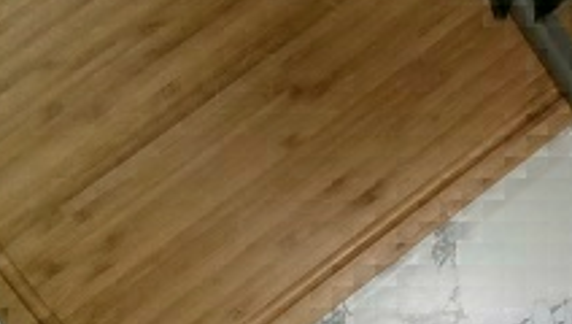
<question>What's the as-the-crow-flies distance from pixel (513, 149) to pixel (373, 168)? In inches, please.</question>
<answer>around 3.1 inches</answer>
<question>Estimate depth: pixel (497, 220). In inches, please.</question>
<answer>around 18.5 inches</answer>
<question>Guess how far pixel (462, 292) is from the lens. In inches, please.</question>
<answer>around 18.4 inches</answer>
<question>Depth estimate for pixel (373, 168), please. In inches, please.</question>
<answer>around 18.3 inches</answer>
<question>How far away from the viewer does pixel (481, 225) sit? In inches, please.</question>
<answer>around 18.5 inches</answer>
